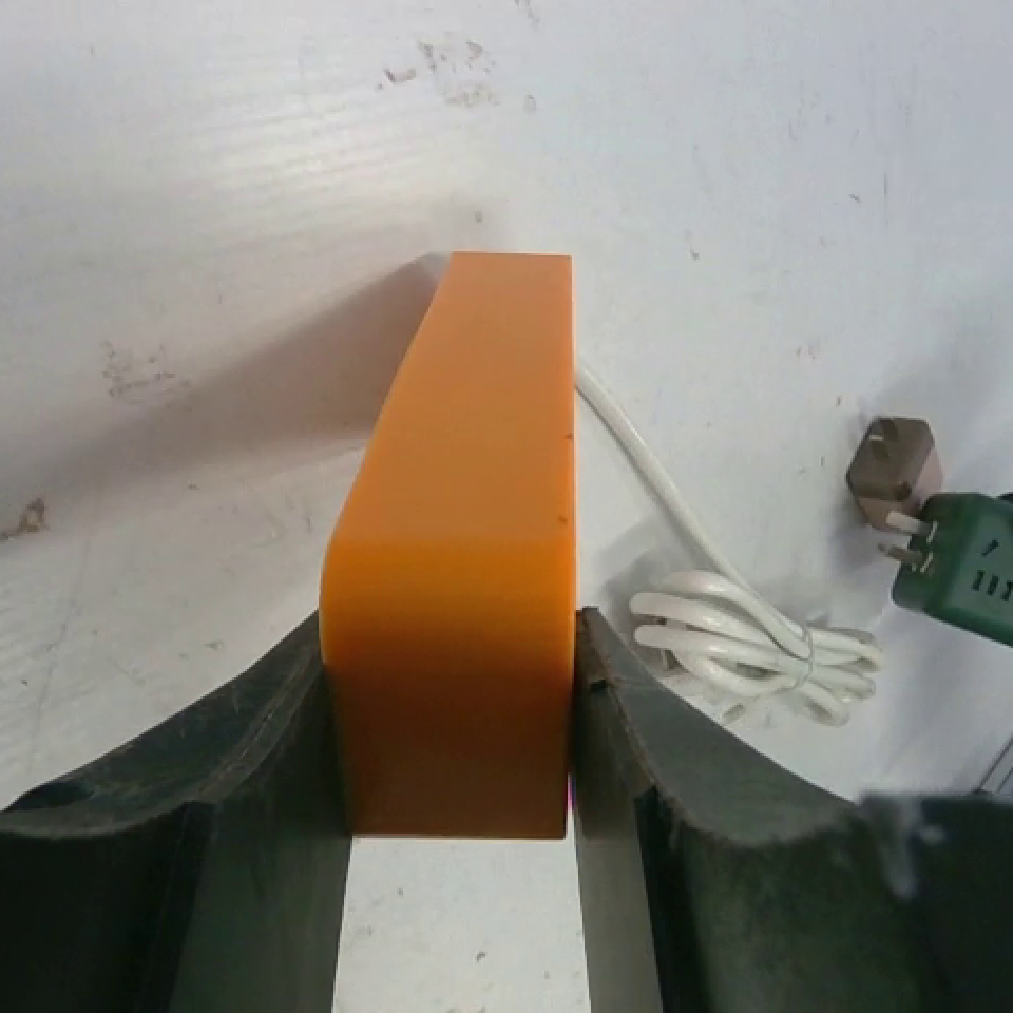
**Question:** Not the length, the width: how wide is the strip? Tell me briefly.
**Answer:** 0.031 meters wide.

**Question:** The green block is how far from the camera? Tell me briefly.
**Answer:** About 0.382 meters.

